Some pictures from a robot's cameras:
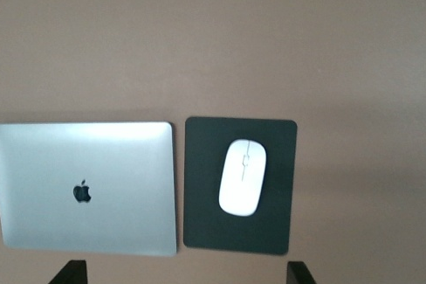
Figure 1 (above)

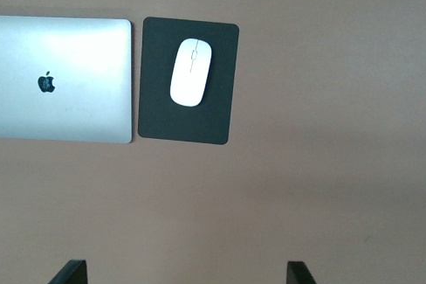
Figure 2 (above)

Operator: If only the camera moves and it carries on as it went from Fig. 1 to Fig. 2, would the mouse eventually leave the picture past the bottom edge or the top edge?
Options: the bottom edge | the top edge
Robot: the top edge
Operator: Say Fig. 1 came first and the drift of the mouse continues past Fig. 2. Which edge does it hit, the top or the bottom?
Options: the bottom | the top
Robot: the top
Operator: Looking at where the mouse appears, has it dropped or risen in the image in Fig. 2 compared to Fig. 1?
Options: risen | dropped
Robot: risen
